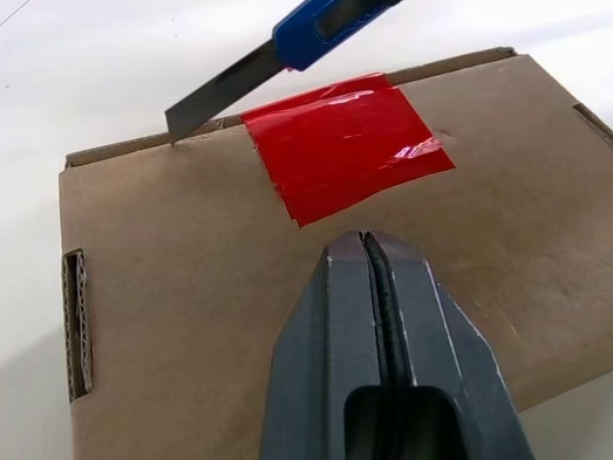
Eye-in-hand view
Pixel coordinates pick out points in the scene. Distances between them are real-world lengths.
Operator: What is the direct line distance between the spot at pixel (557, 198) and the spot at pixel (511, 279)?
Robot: About 3.0 cm.
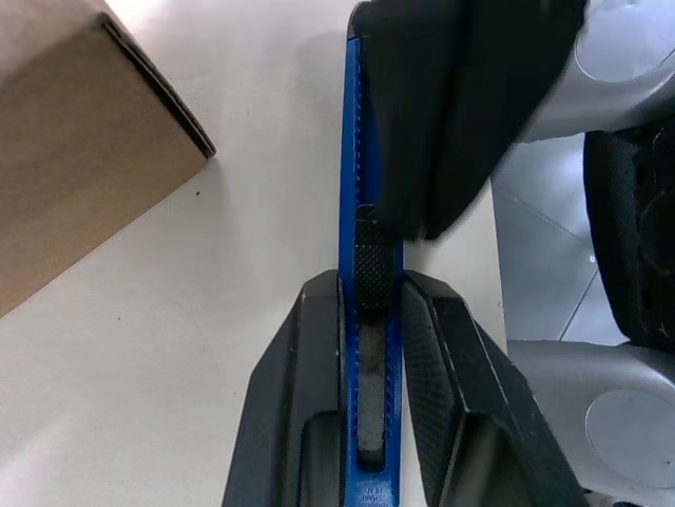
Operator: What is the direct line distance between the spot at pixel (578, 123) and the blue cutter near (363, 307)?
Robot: About 25.1 cm.
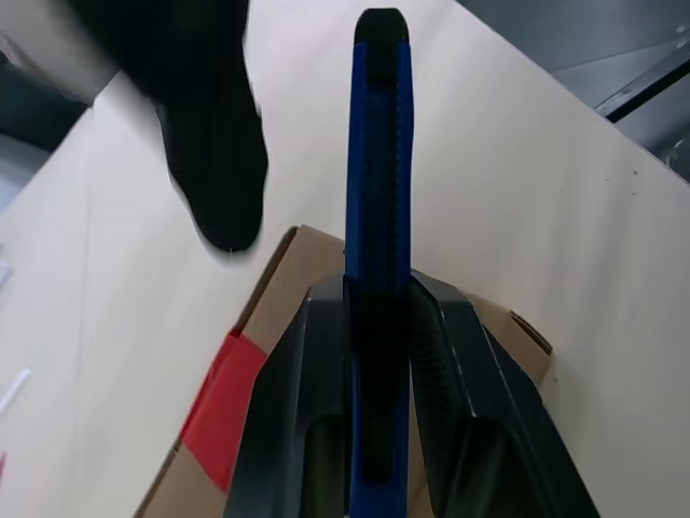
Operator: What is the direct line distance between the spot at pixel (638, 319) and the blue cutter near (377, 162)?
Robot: About 12.3 cm.
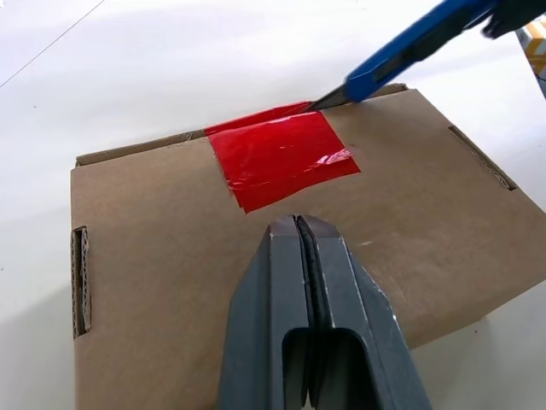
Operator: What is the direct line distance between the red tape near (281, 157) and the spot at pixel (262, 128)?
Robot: About 1.9 cm.
